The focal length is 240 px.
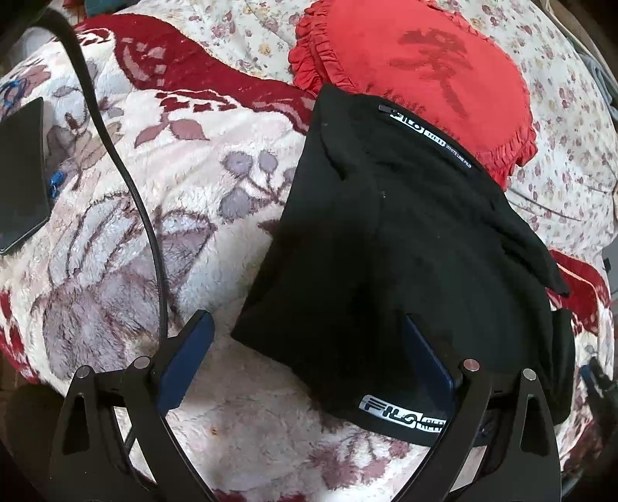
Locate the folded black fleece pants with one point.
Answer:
(406, 247)

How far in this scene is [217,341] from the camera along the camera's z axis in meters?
0.112

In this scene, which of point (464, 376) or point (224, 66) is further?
point (224, 66)

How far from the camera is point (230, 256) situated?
13.2 centimetres

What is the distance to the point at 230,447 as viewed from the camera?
9.0cm

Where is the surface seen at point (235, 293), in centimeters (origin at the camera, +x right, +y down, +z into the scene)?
(-3.8, 2.2, 12.4)

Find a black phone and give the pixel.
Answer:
[21,174]

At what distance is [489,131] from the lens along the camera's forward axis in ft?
0.728

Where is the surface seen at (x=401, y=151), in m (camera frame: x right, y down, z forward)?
(0.094, -0.099, 0.204)

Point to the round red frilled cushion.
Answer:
[425,62]

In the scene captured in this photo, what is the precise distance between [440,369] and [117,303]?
15.2 centimetres

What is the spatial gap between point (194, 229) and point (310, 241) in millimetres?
68

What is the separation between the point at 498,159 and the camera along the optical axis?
0.242 meters

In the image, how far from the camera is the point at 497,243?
192 mm

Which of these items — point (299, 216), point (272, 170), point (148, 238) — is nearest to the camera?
point (148, 238)

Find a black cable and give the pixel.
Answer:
(128, 174)

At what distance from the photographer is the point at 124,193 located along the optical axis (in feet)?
0.430

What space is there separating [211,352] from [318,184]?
0.126 metres

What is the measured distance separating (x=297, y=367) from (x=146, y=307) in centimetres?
8.5

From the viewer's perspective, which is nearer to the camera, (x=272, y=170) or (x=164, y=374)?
(x=164, y=374)

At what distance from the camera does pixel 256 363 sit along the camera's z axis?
113 mm
